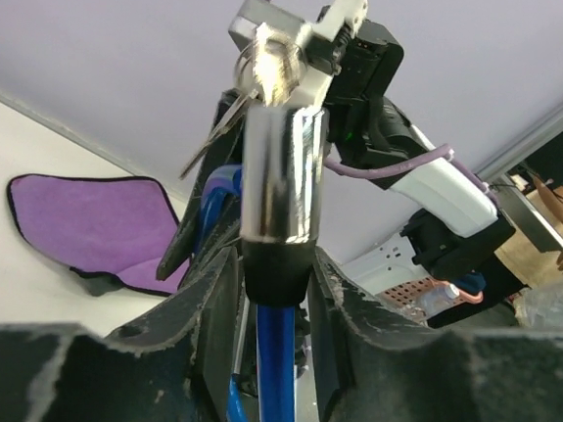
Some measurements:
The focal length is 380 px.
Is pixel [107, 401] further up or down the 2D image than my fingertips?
down

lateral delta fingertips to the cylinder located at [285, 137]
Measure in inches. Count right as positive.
0.2

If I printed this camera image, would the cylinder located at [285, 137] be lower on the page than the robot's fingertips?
no

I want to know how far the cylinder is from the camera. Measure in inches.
4.3

